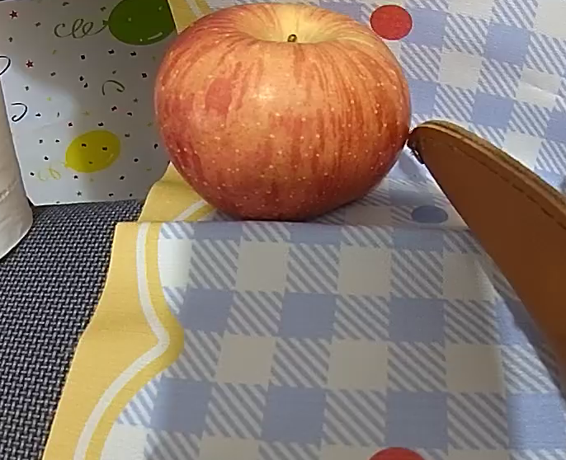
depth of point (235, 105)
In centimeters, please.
roughly 14.3 cm
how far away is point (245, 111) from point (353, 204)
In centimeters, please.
roughly 5.6 cm
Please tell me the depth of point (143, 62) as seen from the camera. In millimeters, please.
roughly 347 mm
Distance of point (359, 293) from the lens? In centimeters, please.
roughly 14.4 cm
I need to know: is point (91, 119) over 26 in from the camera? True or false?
false
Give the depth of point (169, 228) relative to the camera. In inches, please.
roughly 6.6 in
